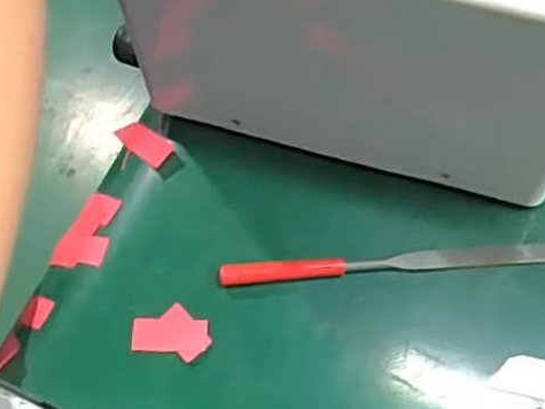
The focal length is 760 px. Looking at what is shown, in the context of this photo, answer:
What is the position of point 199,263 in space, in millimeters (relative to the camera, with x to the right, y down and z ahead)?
(-37, 30, 381)

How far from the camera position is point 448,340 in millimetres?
360

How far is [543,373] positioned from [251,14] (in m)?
0.228

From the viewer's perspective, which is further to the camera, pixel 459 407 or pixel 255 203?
pixel 255 203

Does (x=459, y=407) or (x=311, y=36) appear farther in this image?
(x=311, y=36)

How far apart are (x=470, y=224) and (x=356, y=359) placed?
0.090 meters

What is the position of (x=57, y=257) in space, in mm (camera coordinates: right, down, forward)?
(-112, 28, 400)

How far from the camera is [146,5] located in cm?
38.8

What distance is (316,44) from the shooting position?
0.407 meters

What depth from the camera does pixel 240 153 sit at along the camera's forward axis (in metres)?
0.403

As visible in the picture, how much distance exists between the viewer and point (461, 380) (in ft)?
1.157

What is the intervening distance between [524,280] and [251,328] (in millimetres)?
135

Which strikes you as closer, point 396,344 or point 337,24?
point 396,344

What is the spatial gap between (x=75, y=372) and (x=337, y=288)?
5.23 inches

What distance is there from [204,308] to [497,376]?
143 millimetres

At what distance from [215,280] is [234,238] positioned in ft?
0.078

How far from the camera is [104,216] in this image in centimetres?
40.0

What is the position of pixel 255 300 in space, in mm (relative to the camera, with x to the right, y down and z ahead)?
(-8, 47, 374)

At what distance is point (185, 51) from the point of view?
409 mm

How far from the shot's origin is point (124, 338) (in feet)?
1.219

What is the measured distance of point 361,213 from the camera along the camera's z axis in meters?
0.383
